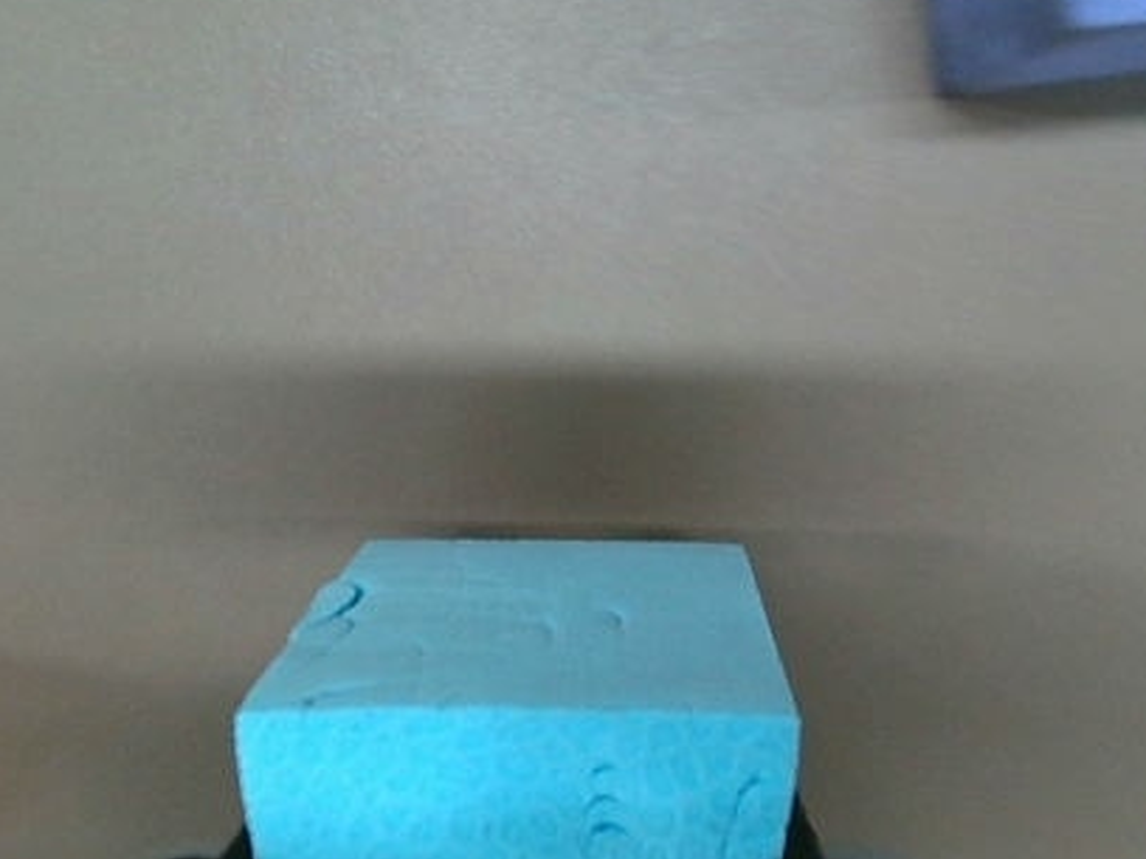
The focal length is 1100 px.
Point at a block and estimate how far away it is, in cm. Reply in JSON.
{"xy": [519, 750], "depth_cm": 11.3}
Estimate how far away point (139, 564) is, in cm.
20.8
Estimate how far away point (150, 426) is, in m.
0.205
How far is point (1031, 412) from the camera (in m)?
0.207
